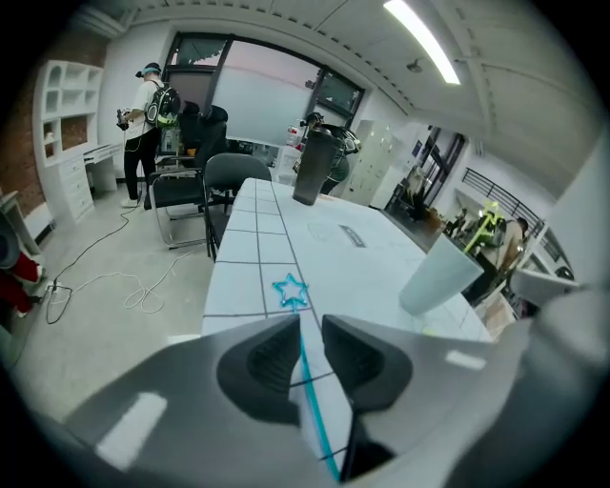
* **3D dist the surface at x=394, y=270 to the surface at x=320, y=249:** 0.169 meters
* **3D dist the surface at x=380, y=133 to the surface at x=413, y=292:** 2.938 meters
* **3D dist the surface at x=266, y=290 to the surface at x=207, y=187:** 0.827 meters
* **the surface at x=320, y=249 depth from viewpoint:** 0.252 meters
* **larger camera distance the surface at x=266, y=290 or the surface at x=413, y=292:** the surface at x=413, y=292
